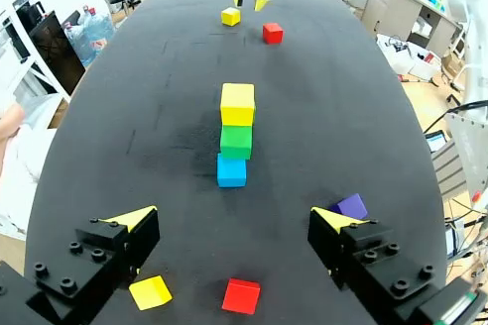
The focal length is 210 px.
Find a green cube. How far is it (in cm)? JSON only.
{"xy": [235, 137], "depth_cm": 20.5}
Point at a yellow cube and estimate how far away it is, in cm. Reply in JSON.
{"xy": [237, 95], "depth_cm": 19.6}
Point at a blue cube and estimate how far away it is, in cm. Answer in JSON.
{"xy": [230, 169], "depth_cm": 21.9}
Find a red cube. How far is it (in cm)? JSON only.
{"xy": [241, 293], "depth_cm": 15.3}
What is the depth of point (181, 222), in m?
0.218
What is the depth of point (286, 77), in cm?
33.1
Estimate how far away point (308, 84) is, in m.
0.323
